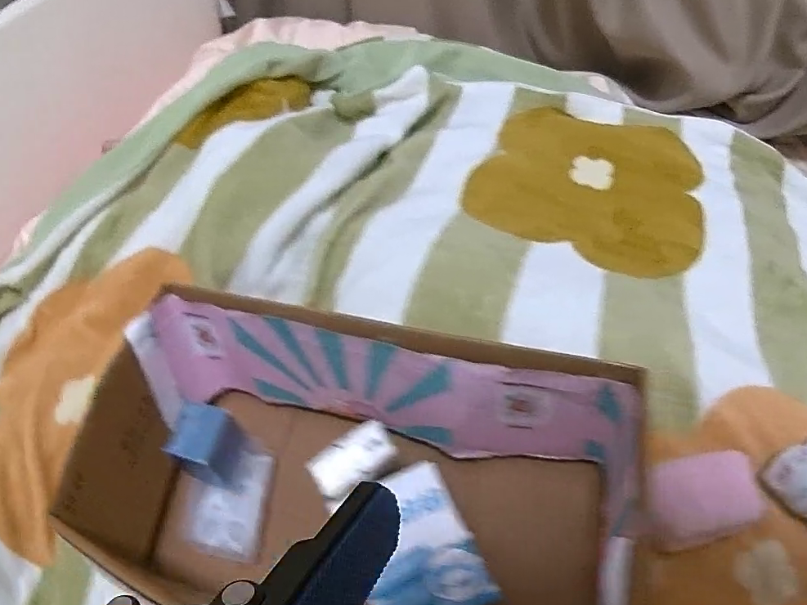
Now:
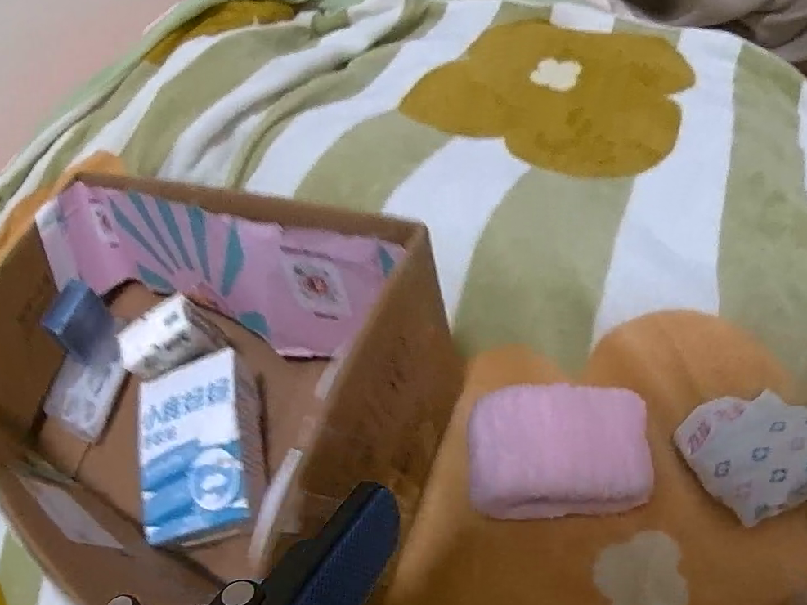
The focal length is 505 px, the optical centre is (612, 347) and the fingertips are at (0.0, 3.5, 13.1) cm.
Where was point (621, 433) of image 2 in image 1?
[741, 481]
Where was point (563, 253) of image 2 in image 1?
[658, 348]
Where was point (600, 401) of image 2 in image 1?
[725, 462]
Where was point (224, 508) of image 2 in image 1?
[475, 596]
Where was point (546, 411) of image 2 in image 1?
[695, 475]
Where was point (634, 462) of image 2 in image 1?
[752, 499]
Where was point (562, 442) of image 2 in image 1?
[709, 494]
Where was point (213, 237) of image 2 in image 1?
[403, 369]
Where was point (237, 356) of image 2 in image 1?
[436, 468]
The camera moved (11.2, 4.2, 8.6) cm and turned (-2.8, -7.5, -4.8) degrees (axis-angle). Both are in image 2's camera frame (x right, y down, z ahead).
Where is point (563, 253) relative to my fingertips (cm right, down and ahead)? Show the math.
Same point in image 1: (658, 348)
Lens distortion: small
Without the rotation = (658, 348) rotated by (2.8, 7.5, 4.8) degrees = (727, 330)
Shift in x = 727 - 563 = 164 px
Pixels from centre = 727 - 612 = 115 px
Depth = (focal length · move right - pixels from centre · move ahead) / shift = (505 · 11.2 - 115 · 8.6) / 164 = (5656 - 989) / 164 = 4667 / 164 = 28.5 cm
Right of the camera = (x - centre x) · depth / focal length = (563 - 612) · 28.5 / 505 = -2.8 cm
Down from the camera = (y - centre y) · depth / focal length = (253 - 347) · 28.5 / 505 = -5.3 cm
From the fingertips = (right, down, depth) - fingertips = (-2.8, -5.3, 28.5) - (0.0, 3.5, 13.1) = (-2.8, -8.8, 15.4) cm
Between the fingers? no
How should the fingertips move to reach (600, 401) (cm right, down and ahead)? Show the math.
Same point in image 1: (725, 462)
Lens distortion: small
Without the rotation = (725, 462) rotated by (2.8, 7.5, 4.8) degrees = (786, 452)
Shift in x = 786 - 600 = 186 px
Pixels from centre = 786 - 612 = 174 px
Depth = (focal length · move right - pixels from centre · move ahead) / shift = (505 · 11.2 - 174 · 8.6) / 186 = (5656 - 1496.4) / 186 = 4159.6 / 186 = 22.4 cm
Right of the camera = (x - centre x) · depth / focal length = (600 - 612) · 22.4 / 505 = -0.5 cm
Down from the camera = (y - centre y) · depth / focal length = (401 - 347) · 22.4 / 505 = 2.4 cm
From the fingertips = (right, down, depth) - fingertips = (-0.5, 2.4, 22.4) - (0.0, 3.5, 13.1) = (-0.5, -1.1, 9.3) cm
Between the fingers? no
